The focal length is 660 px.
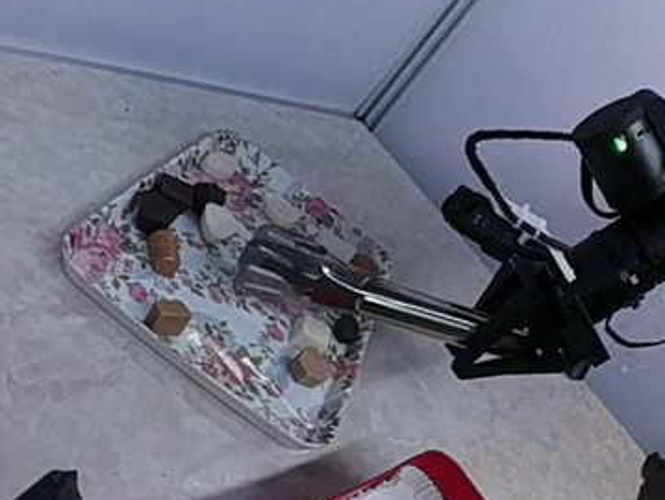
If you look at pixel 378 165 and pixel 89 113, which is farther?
pixel 378 165

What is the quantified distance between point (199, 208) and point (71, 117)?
135 millimetres

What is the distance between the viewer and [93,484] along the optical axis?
0.989ft

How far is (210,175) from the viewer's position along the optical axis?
0.575 metres

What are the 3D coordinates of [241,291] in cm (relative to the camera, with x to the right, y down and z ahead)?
(-6.7, 3.1, 48.2)

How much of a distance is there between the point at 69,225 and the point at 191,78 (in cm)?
36.6

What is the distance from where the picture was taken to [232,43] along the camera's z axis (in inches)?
28.61

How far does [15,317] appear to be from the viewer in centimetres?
34.1

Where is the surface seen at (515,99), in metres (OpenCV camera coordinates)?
(0.259, -0.211, 0.882)

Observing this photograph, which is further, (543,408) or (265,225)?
(543,408)

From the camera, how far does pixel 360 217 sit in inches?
27.83

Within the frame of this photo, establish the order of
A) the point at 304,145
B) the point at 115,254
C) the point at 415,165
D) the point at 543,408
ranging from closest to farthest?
1. the point at 115,254
2. the point at 543,408
3. the point at 304,145
4. the point at 415,165

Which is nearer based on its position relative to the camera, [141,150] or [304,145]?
[141,150]

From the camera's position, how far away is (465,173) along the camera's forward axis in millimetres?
937

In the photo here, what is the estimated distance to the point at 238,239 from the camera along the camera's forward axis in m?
0.529

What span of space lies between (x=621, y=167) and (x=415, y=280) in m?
0.322

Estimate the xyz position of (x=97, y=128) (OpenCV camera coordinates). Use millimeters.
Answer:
(-198, -99, 519)

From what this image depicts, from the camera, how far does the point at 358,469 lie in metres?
0.427

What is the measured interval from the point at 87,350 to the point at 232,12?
462mm

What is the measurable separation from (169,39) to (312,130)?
0.713ft

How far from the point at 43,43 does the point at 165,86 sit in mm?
137

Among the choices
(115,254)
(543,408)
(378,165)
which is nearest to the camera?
(115,254)

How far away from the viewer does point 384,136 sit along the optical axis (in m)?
1.021
